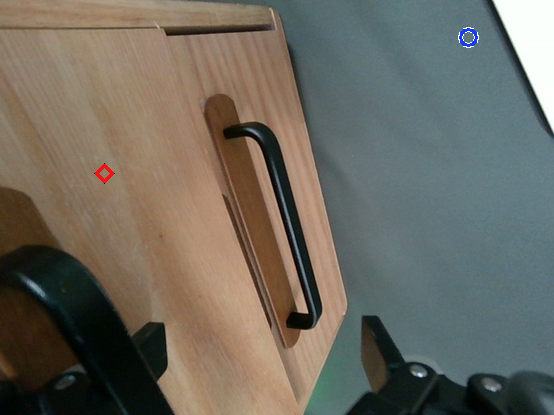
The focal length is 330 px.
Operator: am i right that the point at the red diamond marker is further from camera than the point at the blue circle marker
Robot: no
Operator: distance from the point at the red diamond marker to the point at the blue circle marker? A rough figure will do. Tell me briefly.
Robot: About 264 mm.
